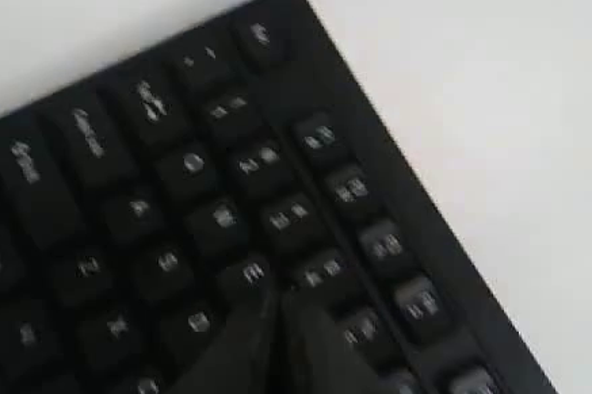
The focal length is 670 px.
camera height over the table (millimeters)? 198 mm
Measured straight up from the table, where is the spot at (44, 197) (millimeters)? 19 mm
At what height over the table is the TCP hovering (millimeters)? 74 mm
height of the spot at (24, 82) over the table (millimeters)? 0 mm
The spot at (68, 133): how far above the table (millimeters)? 20 mm
